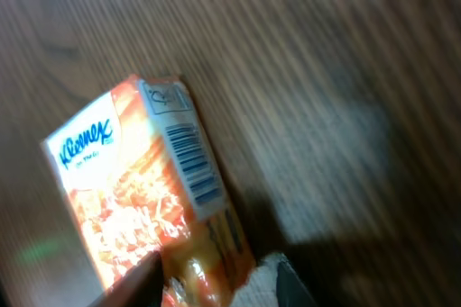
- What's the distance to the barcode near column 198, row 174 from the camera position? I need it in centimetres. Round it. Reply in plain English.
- From the lens, the barcode near column 198, row 174 is about 9 centimetres away.
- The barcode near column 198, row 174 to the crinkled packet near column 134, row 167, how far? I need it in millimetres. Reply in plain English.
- As the crow flies, the barcode near column 198, row 174 to the crinkled packet near column 134, row 167 is 20 millimetres.
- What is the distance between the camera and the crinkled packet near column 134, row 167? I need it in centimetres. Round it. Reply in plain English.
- The camera is separated from the crinkled packet near column 134, row 167 by 9 centimetres.
